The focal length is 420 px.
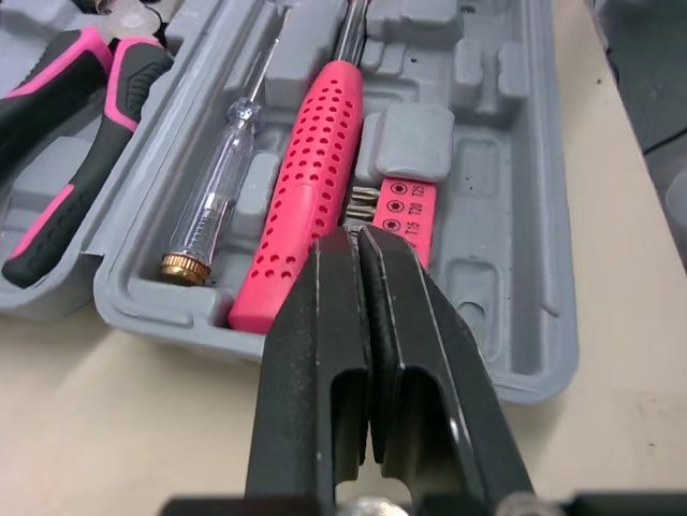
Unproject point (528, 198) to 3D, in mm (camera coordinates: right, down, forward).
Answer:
(53, -16, 122)

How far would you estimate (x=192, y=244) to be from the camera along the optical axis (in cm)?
12.2

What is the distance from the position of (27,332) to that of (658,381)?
0.595 ft

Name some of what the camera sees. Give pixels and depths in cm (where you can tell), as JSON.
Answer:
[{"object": "pink bit strip", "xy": [407, 216], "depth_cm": 11.6}, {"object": "clear tester screwdriver", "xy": [220, 187]}, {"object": "pink-handled hammer", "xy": [302, 194], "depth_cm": 11.9}]

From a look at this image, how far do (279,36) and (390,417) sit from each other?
158 mm

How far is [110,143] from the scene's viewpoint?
5.39 inches

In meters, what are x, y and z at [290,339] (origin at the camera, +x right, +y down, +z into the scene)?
(-0.008, 0.012, 0.062)

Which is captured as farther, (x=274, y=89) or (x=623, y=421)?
(x=274, y=89)

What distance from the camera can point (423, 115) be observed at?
133mm

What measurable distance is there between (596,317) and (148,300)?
0.123m

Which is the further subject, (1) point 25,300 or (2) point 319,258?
(1) point 25,300

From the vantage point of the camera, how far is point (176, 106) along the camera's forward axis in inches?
5.66

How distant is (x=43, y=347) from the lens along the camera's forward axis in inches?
4.88

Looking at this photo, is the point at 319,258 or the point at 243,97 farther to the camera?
the point at 243,97

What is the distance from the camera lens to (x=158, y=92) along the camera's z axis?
0.482ft

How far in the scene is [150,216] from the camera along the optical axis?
0.398 feet

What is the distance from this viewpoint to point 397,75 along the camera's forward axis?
15.8cm
